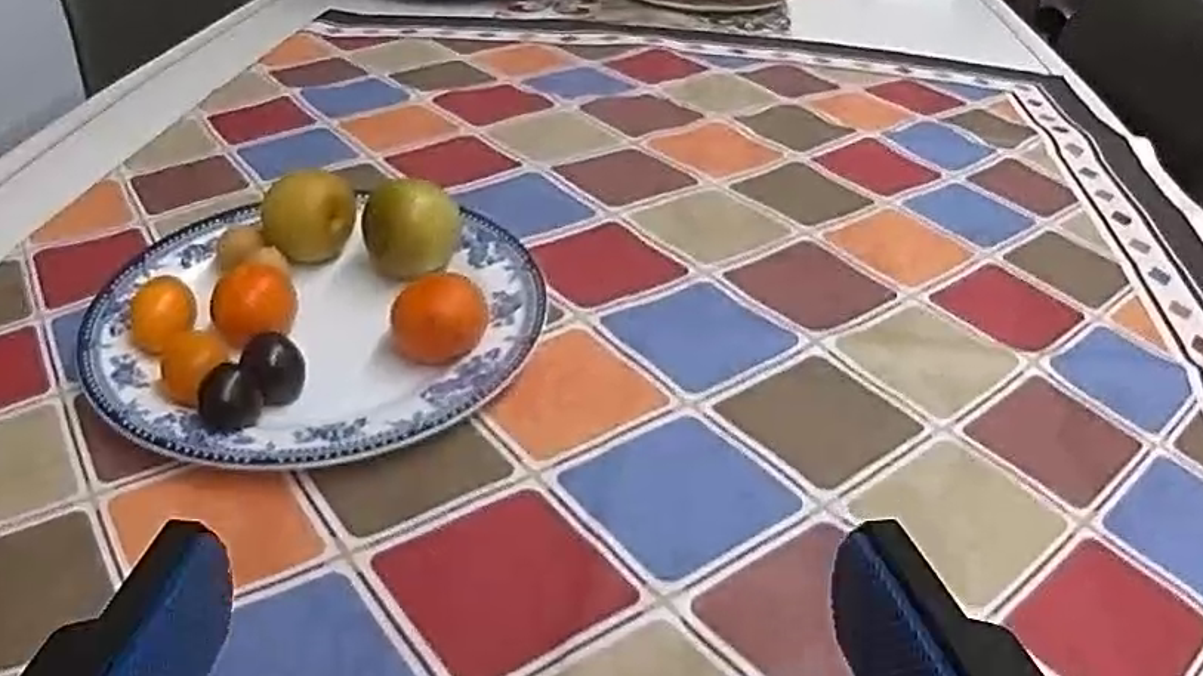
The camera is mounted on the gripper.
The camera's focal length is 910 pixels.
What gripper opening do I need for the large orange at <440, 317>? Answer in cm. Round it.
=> 4 centimeters
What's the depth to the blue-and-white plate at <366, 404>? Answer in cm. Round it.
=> 37 centimeters
